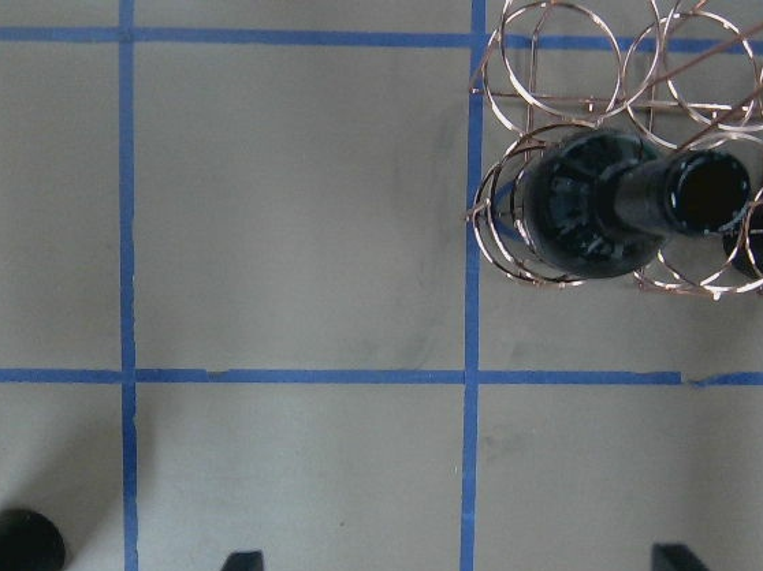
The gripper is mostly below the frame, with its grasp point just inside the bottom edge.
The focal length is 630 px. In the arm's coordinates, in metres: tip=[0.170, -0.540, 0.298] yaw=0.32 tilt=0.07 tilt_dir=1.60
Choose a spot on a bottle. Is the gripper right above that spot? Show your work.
Bottle: pixel (605, 201)
Spot straight below the gripper: (416, 398)
Error right in the image ≈ 0.071 m
Error up in the image ≈ 0.106 m
Image right, in the arm's axes = (cos(yaw), sin(yaw)) = (cos(0.32), sin(0.32)) = (0.949, 0.315)
Image up, in the arm's axes = (-sin(yaw), cos(yaw)) = (-0.315, 0.949)
Move = error right × image right + error up × image up = 0.071 × (0.949, 0.315) + 0.106 × (-0.315, 0.949) = (0.034, 0.123) m
Target = tip + move = (0.170, -0.540) + (0.034, 0.123) = (0.204, -0.417) m
Distance to move = √(0.034² + 0.123²) = 0.128 m
Lined up (within 0.02 m)? 0.128 ≥ 0.02, so no
